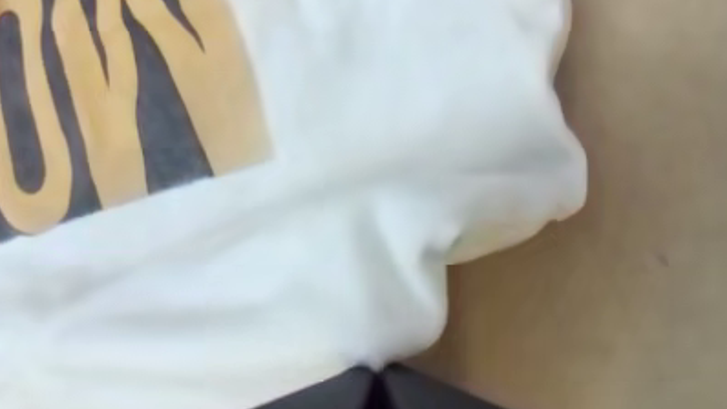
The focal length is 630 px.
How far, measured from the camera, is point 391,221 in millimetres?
172

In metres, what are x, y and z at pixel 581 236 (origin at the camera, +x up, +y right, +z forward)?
(-0.009, 0.063, 0.174)

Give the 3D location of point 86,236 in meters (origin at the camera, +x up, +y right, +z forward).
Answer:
(-0.011, -0.101, 0.214)

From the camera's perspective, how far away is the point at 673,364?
0.170 m

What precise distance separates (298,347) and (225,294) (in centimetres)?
2.9

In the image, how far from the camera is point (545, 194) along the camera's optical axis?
0.159 meters

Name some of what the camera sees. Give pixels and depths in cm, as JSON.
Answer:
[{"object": "t-shirt", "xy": [384, 146], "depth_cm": 17.4}]

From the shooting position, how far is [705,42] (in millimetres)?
158

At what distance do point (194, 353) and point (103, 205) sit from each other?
0.063 m

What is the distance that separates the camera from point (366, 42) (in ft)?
0.578

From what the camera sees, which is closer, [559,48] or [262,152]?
[559,48]

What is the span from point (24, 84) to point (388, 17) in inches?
5.77

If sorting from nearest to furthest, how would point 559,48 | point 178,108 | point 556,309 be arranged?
1. point 559,48
2. point 556,309
3. point 178,108

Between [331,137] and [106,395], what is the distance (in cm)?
12.5

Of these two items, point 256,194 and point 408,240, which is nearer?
point 408,240

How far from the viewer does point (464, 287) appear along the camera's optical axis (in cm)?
18.4

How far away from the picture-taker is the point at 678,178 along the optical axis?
6.48 inches

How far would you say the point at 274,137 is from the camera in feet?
0.631
